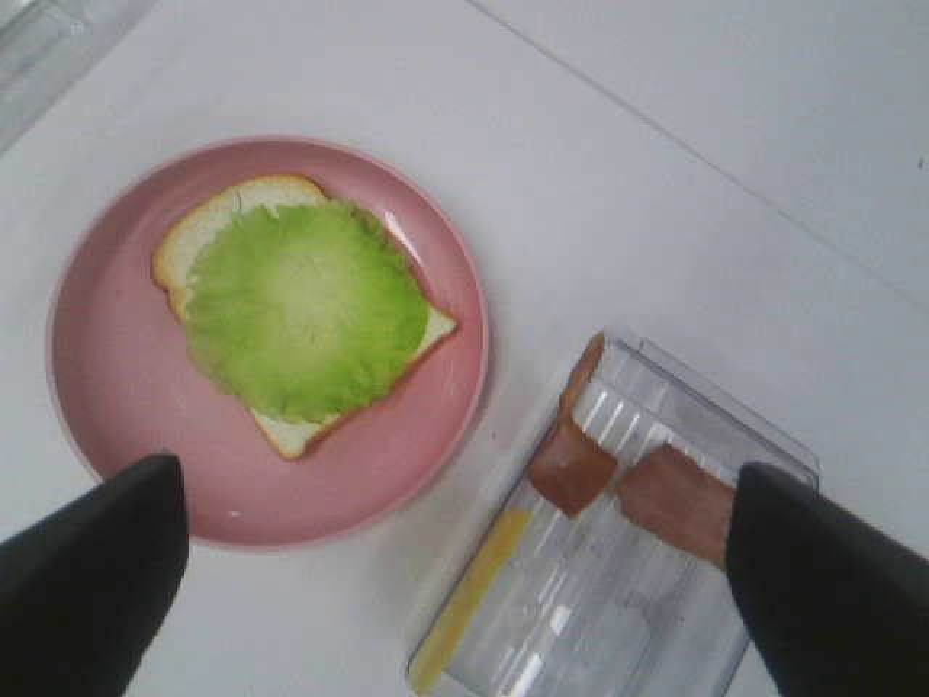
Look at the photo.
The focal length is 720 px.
**Someone sharing the camera's viewpoint is told to glance toward the pink plate near [131, 392]. With 12 o'clock straight ahead, should they glance nearer 9 o'clock or 3 o'clock?**
9 o'clock

**If someone accidentally deleted half the image and the part of the pink plate near [131, 392] survived, which half went, right or left?**
right

